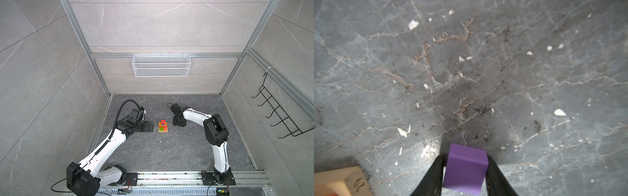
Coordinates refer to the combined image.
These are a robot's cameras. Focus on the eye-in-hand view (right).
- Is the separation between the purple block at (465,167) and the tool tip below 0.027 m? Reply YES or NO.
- YES
